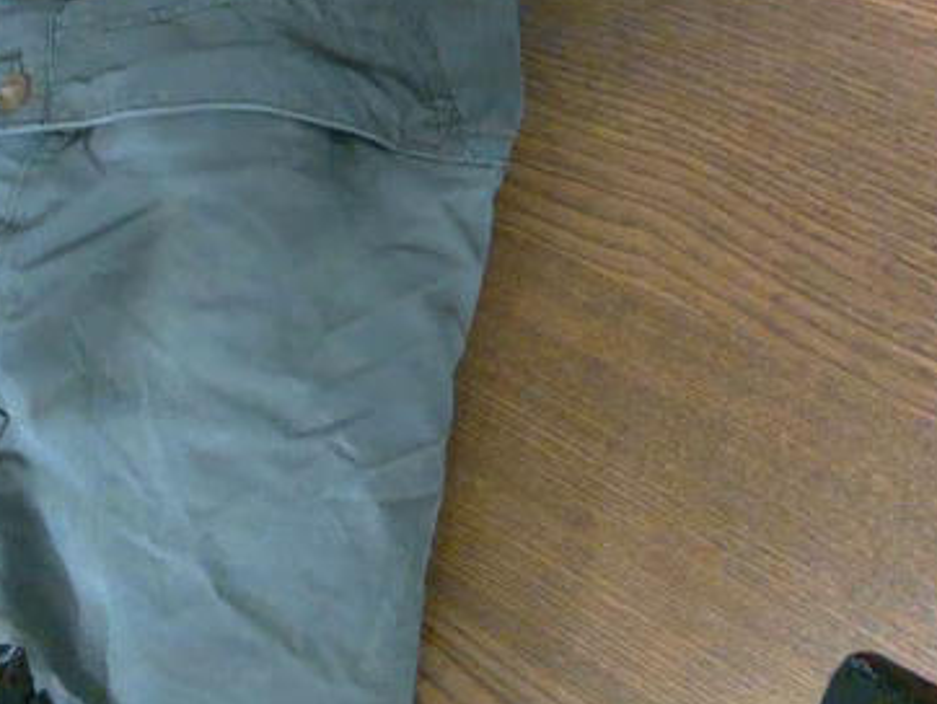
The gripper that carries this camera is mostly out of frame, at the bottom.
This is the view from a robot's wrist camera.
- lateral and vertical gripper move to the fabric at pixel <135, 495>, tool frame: left 97 mm / down 75 mm
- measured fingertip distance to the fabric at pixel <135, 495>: 202 mm
